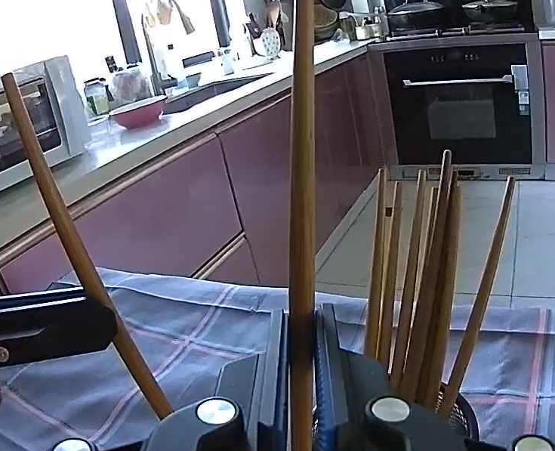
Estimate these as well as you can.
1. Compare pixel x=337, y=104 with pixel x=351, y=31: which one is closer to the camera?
Pixel x=337, y=104
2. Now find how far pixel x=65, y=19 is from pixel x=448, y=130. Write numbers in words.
One hundred ninety-four centimetres
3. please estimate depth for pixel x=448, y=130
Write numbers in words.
Two hundred thirty-three centimetres
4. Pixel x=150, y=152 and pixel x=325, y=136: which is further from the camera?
Pixel x=325, y=136
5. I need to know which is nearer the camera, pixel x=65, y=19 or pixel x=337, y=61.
Pixel x=65, y=19
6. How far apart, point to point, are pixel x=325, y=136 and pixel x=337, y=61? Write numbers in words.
Thirty-seven centimetres
